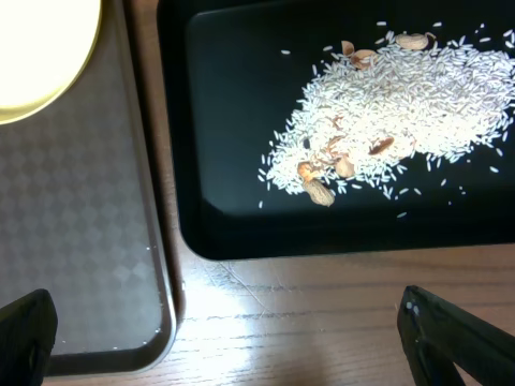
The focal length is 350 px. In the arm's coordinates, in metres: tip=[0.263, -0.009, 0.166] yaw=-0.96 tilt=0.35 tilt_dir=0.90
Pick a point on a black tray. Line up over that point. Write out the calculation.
Black tray: pixel (236, 84)
Spot straight below the gripper: (245, 215)
Gap right in the image ≈ -0.007 m
Gap up in the image ≈ 0.099 m
Image right, in the arm's axes = (cos(yaw), sin(yaw)) = (cos(-0.96), sin(-0.96)) = (0.574, -0.819)
Image up, in the arm's axes = (-sin(yaw), cos(yaw)) = (0.819, 0.574)
Move = gap right × image right + gap up × image up = -0.007 × (0.574, -0.819) + 0.099 × (0.819, 0.574) = (0.077, 0.063) m
Target = tip + move = (0.263, -0.009) + (0.077, 0.063) = (0.340, 0.054) m
Distance to move = √(0.077² + 0.063²) = 0.099 m
Lined up already (within 0.02 m)? 0.099 ≥ 0.02, so no
